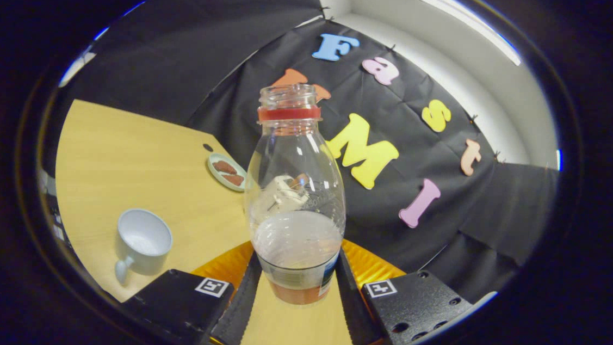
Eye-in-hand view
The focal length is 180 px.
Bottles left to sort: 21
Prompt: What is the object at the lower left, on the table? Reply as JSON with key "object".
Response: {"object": "cup"}

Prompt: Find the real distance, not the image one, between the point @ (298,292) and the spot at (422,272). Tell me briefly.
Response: About 9.1 cm apart.

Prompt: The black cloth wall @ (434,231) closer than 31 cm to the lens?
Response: No.

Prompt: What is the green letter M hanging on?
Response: The letter M is yellow, not green, and it hangs on a black cloth.

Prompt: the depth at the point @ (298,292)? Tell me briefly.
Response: About 10.7 cm.

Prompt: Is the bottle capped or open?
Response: The bottle is open, with no cap on it.

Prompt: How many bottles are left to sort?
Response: There are 21 bottles left to sort.

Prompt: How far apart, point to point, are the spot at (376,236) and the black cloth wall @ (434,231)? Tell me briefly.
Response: 37.5 cm or so.

